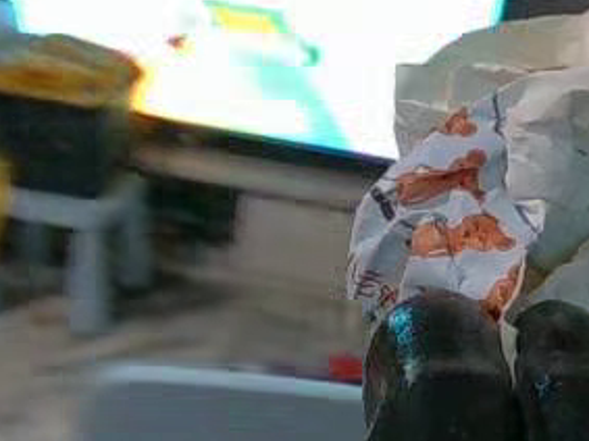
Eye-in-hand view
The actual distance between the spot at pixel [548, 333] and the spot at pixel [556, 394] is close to 0.7 inches.
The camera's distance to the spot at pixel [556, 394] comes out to 2.8 inches.
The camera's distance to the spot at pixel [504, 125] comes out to 5.3 inches.
